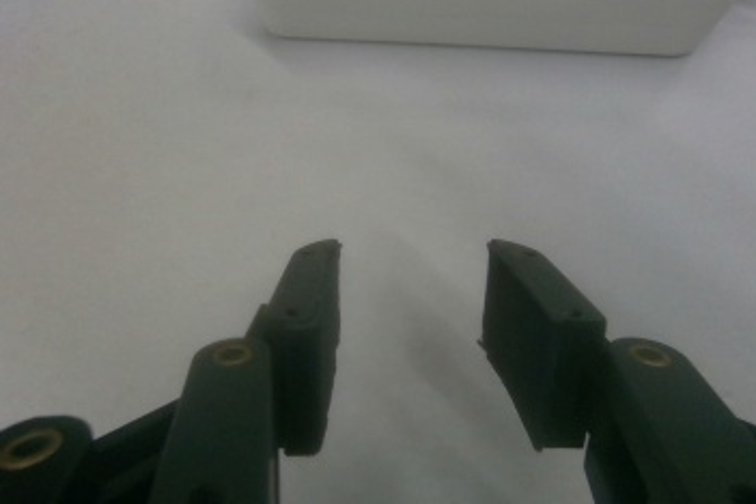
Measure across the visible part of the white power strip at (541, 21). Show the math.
Real size ≈ 15.5 cm
Endpoints: (266, 21), (716, 21)
Size in the image = 716 - 266 = 450 px
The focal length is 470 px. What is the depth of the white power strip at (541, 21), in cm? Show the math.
Depth = focal length * real size / size in the image = 470 * 15.5 / 450 = 16.2 cm
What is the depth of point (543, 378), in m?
0.07
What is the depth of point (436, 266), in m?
0.14
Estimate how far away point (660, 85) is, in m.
0.17
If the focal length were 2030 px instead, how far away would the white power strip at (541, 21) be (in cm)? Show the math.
Depth = focal length * real size / size in the image = 2030 * 15.5 / 450 = 69.9 cm
